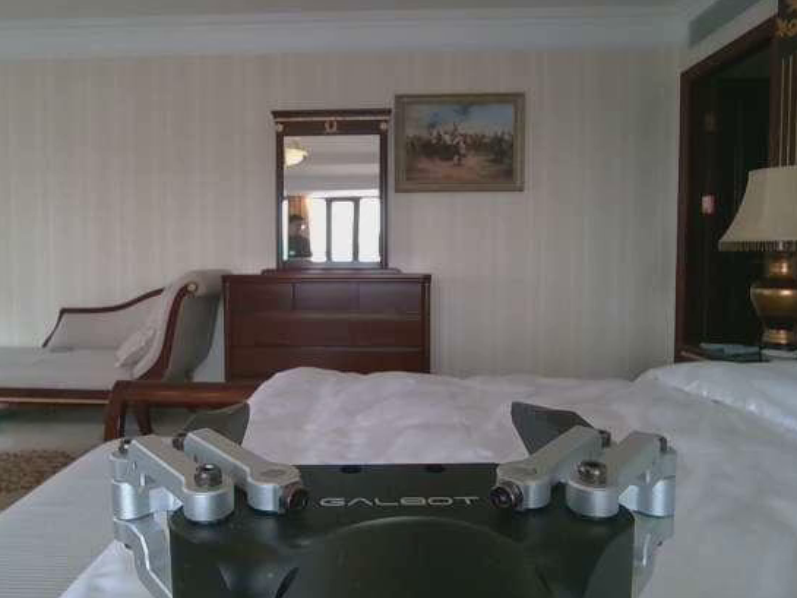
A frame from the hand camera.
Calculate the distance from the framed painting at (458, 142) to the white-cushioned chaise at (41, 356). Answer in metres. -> The distance is about 2.807 metres.
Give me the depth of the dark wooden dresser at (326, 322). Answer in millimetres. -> About 3178 millimetres from the camera.
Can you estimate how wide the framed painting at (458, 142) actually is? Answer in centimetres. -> Approximately 79.4 centimetres.
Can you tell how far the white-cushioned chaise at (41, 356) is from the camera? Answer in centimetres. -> Close to 336.4 centimetres.
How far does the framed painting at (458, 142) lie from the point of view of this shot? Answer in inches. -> The depth is 140.5 inches.
